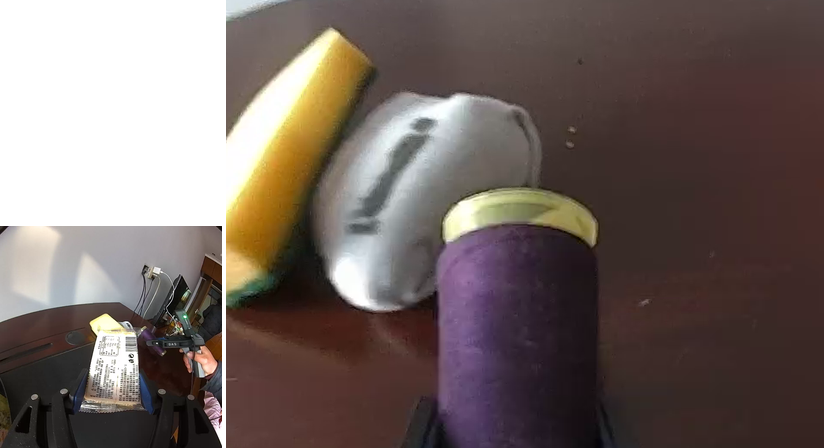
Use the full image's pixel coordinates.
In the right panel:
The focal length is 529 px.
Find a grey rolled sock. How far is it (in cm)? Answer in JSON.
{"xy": [414, 202], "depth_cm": 16.5}
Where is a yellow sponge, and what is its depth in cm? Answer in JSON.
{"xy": [276, 175], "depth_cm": 17.3}
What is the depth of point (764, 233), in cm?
17.5
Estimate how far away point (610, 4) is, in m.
0.28
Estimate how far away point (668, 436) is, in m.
0.14
